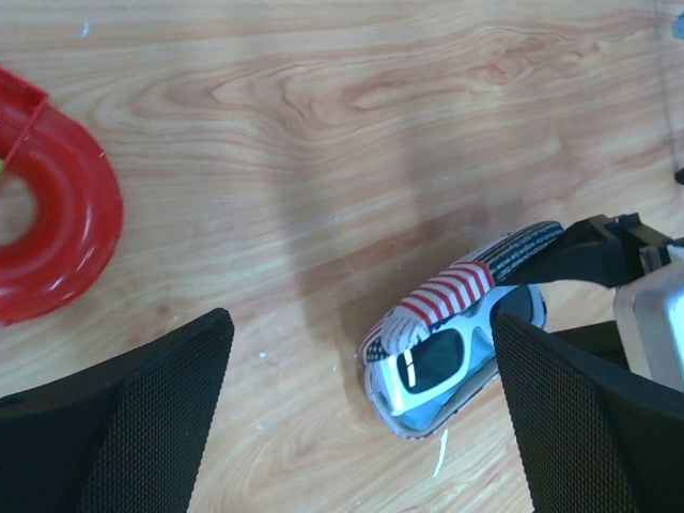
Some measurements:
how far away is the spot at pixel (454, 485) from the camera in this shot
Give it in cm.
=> 33.6 cm
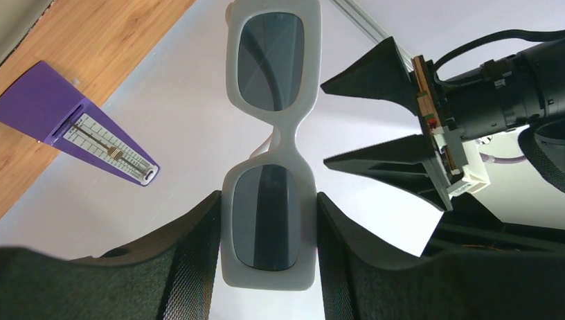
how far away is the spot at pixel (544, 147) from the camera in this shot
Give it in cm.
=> 24.0 cm
